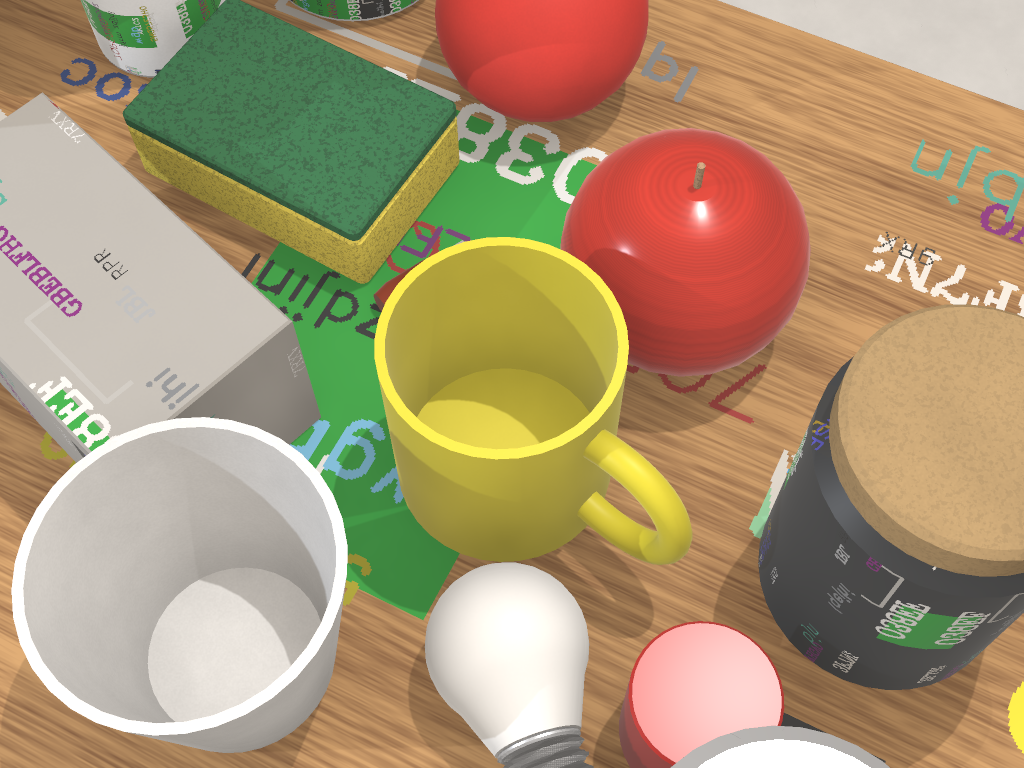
### What's the depth of the surface at x=114, y=344 in this frame? (Unit: millimetres) Write numbers in words.
three hundred ninety-five millimetres

### camera to the jar at x=906, y=503 distance pls
(Unit: millimetres) Write numbers in words.
three hundred nineteen millimetres

### What's the 3D distance the cup at x=186, y=585 to the jar at x=906, y=503? (Unit: millimetres) Write numbers in words.
two hundred twenty-seven millimetres

### The mug at x=512, y=384 is how far from the box at x=126, y=302? (Unit: millimetres) Write numbers in words.
one hundred thirty-two millimetres

### What's the distance to the cup at x=186, y=585 from the camera position? (Unit: millimetres) Write numbers in words.
four hundred twenty-five millimetres

